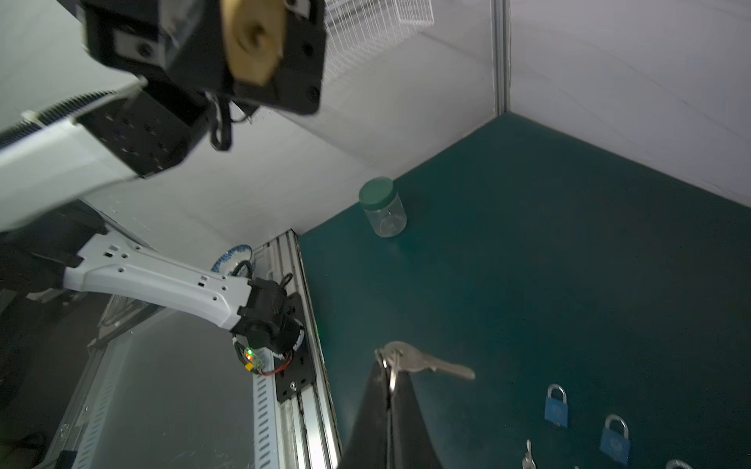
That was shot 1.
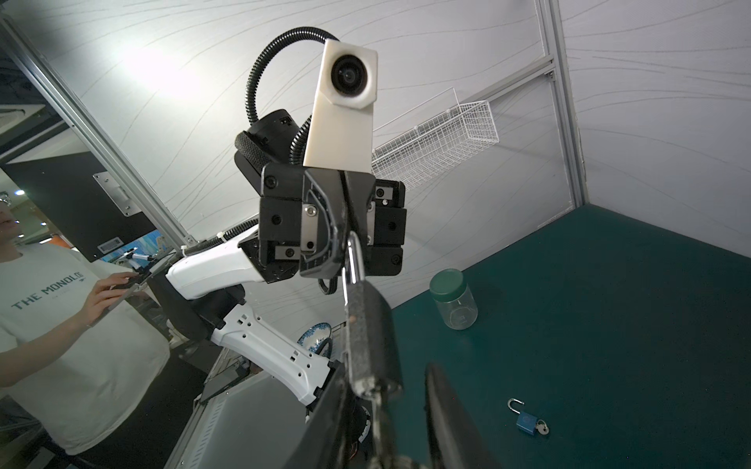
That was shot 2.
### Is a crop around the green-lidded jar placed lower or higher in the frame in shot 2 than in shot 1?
lower

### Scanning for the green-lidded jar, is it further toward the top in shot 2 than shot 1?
no

